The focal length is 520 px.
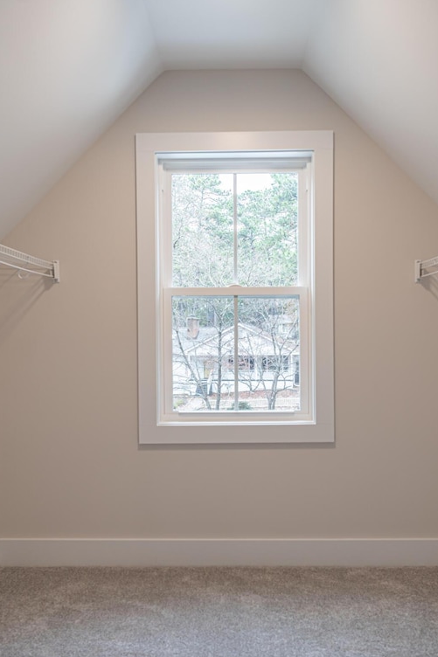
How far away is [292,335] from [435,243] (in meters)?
0.89

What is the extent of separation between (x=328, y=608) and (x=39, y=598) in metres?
1.32

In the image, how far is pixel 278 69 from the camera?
2745 millimetres

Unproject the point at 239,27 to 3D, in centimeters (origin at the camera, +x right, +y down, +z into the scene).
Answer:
(9, -136, 238)

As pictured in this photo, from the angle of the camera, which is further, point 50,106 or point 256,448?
point 256,448

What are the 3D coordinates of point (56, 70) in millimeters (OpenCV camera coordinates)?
(-627, -997, 2036)

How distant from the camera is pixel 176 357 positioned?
2876 millimetres

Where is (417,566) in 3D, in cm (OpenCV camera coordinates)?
(104, 124, 264)

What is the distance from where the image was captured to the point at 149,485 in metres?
2.73

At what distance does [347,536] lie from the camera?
8.81ft

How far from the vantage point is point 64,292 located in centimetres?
276

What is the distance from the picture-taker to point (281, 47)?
8.34ft

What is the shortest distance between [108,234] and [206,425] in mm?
1135

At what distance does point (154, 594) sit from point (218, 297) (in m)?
1.52

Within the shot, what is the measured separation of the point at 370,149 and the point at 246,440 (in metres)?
1.67

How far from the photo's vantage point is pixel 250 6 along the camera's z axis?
222 cm

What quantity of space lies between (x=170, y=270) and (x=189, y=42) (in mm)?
1114

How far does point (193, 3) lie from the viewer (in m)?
2.20

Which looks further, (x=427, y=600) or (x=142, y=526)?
(x=142, y=526)

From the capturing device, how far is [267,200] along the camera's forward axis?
289 centimetres

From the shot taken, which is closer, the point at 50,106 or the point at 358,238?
the point at 50,106
